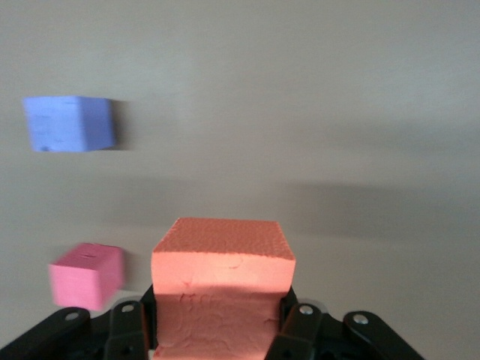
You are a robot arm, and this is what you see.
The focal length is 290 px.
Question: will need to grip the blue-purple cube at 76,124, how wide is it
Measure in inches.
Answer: 2.3 in

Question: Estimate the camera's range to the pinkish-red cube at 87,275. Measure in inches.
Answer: 13.9 in

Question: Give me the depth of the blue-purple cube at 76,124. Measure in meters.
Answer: 0.304 m

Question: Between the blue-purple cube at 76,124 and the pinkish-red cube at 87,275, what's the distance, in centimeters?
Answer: 18.2 cm

